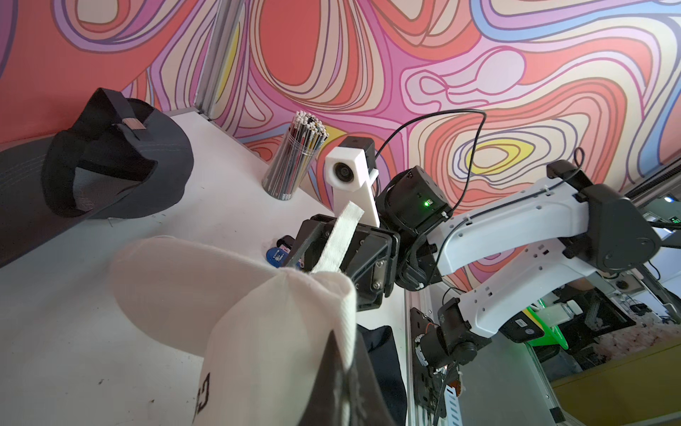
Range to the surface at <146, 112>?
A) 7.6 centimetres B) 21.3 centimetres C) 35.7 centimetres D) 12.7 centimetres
C)
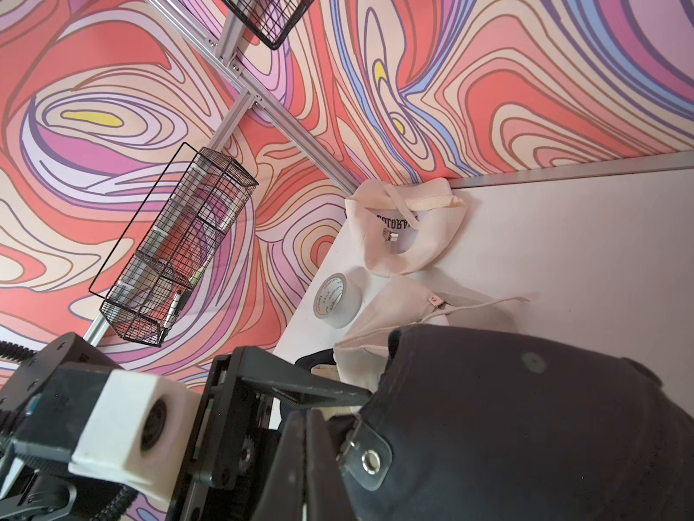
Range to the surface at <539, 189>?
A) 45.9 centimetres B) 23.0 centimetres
A)
